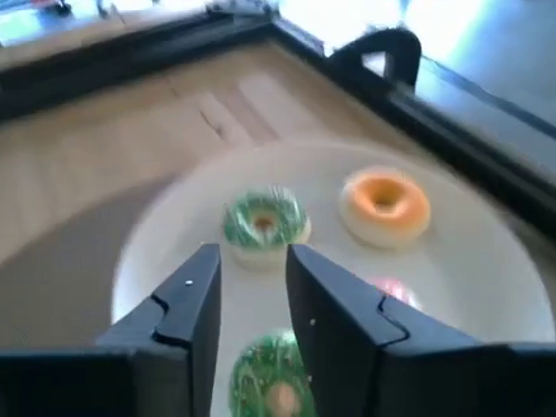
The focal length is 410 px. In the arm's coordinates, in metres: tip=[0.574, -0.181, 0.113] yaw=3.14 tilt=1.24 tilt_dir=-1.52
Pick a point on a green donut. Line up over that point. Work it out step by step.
Green donut: at (271, 379)
Going straight down, the gripper lands at: (274, 373)
Offset right in the picture ≈ -0.002 m
Offset up in the picture ≈ -0.001 m
Picture right, in the arm's axes = (cos(yaw), sin(yaw)) = (cos(3.14), sin(3.14)) = (-1.000, 0.002)
Picture up, in the arm's axes = (-sin(yaw), cos(yaw)) = (-0.002, -1.000)
Move = offset right × picture right + offset up × picture up = -0.002 × (-1.000, 0.002) + (-0.001) × (-0.002, -1.000) = (0.002, 0.001) m
Goal = tip + move = (0.574, -0.181) + (0.002, 0.001) = (0.576, -0.180) m
Length of the move = √(0.002² + 0.001²) = 0.002 m
Lined up before the move (within 0.02 m)? 0.002 < 0.02, so yes
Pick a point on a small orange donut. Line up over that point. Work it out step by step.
Small orange donut: at (385, 204)
Going straight down, the gripper lands at: (274, 373)
Offset right in the picture ≈ 0.068 m
Offset up in the picture ≈ 0.093 m
Picture right, in the arm's axes = (cos(yaw), sin(yaw)) = (cos(3.14), sin(3.14)) = (-1.000, 0.002)
Picture up, in the arm's axes = (-sin(yaw), cos(yaw)) = (-0.002, -1.000)
Move = offset right × picture right + offset up × picture up = 0.068 × (-1.000, 0.002) + 0.093 × (-0.002, -1.000) = (-0.068, -0.093) m
Goal = tip + move = (0.574, -0.181) + (-0.068, -0.093) = (0.506, -0.274) m
Length of the move = √((-0.068)² + (-0.093)²) = 0.115 m
Lined up before the move (within 0.02 m)? 0.115 ≥ 0.02, so no
